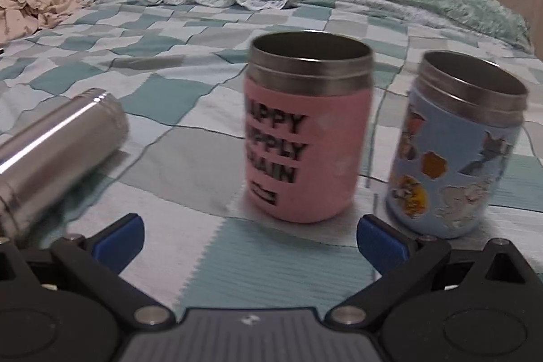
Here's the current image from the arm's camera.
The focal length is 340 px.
Suppose the frame were flipped horizontally; would the blue cartoon cup seen at (463, 146) then be leftward of the pink cup seen at (307, 128)?
Answer:
Yes.
Which way could the blue cartoon cup seen at (463, 146) slide in the image and risk hitting the pink cup seen at (307, 128), right or left?
Answer:
Left.
